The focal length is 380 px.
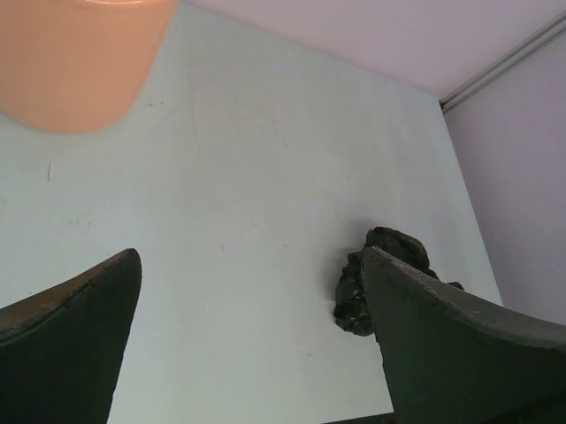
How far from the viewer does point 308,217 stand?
63.3cm

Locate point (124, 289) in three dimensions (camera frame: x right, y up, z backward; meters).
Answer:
(-0.055, -0.027, -0.127)

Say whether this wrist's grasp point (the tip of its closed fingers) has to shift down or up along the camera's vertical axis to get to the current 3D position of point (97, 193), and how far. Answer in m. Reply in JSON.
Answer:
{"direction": "up", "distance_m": 0.042}

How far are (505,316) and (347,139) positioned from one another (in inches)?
27.61

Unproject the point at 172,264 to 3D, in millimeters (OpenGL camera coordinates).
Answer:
(-145, -68, -485)

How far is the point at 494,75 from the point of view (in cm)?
95.6

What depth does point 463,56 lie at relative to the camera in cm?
91.3

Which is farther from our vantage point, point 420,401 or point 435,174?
point 435,174

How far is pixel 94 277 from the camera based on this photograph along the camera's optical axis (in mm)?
107

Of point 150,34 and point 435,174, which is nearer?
point 150,34

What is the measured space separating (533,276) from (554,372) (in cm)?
94.4

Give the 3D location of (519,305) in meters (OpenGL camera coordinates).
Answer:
(0.519, -0.206, -0.871)

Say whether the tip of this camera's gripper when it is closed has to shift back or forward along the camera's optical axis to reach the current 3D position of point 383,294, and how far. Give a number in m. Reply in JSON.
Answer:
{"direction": "back", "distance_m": 0.020}

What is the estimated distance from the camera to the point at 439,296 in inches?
3.83

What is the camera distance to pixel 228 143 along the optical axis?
606mm

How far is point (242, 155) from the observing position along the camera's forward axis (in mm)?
613

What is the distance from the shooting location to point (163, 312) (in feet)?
1.499

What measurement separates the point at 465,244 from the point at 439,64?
42.8 centimetres

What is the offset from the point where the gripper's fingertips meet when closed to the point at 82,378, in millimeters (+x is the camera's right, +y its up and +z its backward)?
(-40, -26, 54)

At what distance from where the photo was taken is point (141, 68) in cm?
42.9

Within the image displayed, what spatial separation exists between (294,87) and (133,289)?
0.669 meters

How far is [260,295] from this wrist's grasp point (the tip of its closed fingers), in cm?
39.9

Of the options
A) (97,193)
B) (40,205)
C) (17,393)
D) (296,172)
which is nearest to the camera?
(17,393)

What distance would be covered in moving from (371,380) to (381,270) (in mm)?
512

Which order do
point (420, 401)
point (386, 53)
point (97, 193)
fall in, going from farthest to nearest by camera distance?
point (386, 53)
point (97, 193)
point (420, 401)

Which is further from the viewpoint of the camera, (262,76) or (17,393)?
(262,76)

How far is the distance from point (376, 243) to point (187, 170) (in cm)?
31.0
